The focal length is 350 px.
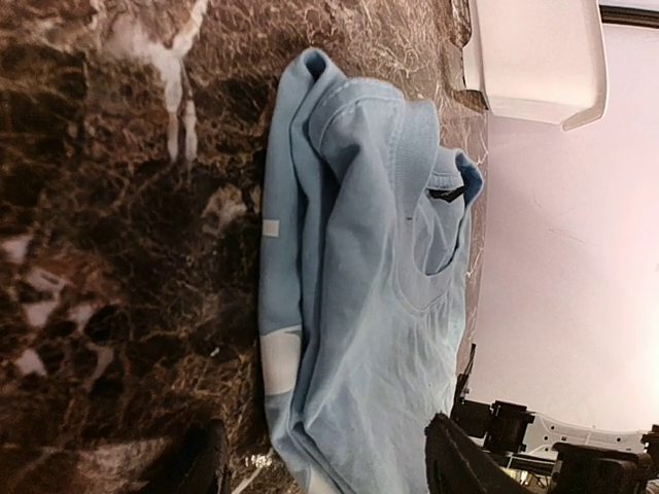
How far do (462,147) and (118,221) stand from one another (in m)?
0.378

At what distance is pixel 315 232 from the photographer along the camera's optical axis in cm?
10.3

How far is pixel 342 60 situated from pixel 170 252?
10.9 centimetres

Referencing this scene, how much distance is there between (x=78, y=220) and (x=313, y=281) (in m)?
0.067

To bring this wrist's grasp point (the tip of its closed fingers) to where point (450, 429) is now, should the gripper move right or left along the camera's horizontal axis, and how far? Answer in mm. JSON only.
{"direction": "right", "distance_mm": 31}

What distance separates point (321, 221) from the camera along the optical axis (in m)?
0.103

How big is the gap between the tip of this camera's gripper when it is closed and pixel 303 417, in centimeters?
1.9

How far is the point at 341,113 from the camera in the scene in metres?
0.094

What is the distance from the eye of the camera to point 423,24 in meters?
0.229

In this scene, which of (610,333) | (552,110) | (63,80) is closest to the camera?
(63,80)

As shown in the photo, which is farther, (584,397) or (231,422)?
(584,397)

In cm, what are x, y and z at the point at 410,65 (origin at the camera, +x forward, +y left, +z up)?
(20.7, -5.9, 12.1)

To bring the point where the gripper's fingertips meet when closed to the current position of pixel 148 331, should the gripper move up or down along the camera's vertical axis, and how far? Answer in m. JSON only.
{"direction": "up", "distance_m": 0.034}

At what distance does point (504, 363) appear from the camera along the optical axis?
2.286 feet

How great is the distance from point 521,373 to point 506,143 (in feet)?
1.649

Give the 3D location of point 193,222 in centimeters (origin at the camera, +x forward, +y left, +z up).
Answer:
(8.6, 3.2, 0.6)

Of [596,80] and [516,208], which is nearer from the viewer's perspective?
[596,80]

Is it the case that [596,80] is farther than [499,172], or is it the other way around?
[499,172]

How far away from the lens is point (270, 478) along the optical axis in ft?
0.404

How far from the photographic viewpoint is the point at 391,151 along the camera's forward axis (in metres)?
0.115

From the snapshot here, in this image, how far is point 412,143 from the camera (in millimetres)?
120

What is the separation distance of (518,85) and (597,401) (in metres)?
0.705

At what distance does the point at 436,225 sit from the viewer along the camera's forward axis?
199 mm

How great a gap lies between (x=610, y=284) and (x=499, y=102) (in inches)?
18.08

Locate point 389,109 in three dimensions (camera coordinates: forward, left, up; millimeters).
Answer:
(108, -22, 45)

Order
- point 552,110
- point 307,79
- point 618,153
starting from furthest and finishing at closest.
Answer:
point 618,153 > point 552,110 > point 307,79

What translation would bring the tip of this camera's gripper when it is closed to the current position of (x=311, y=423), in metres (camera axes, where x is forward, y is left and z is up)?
(0.018, 0.006, -0.006)
